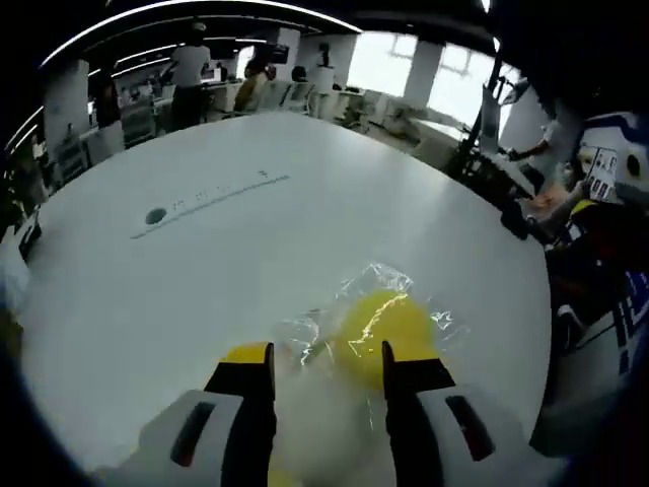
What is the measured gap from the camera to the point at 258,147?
0.482 metres

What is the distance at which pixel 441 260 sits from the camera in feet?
0.918

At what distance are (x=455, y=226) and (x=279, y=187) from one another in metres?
0.332

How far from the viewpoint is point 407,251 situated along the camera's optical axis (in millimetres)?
283

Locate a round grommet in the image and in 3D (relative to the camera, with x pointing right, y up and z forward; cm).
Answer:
(155,215), at (-27.5, 4.4, 25.6)

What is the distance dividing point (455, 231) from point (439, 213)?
0.054 m

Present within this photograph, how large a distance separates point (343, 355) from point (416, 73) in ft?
17.201

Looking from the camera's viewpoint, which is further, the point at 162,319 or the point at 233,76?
the point at 233,76

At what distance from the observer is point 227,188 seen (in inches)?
13.03

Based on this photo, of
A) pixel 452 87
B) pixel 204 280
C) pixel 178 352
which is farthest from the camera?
pixel 452 87

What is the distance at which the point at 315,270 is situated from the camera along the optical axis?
0.776 feet

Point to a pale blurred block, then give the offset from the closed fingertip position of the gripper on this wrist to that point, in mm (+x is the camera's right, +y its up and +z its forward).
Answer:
(325, 411), offset (-1, -82, 8)

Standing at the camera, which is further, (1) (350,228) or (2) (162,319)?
(1) (350,228)

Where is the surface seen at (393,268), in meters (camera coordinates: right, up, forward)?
(0.080, -0.030, 0.256)

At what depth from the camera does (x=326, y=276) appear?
0.232 metres

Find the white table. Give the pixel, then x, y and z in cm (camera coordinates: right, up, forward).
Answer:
(204,275), at (-13.7, -3.5, 20.5)

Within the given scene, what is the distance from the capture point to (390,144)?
11.605 ft

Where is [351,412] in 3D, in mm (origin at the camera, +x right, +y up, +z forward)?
(18, -136, 133)

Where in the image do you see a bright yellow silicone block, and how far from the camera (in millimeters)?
[379, 327], 150 millimeters

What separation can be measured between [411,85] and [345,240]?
5.026 m

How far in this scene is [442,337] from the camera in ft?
0.627
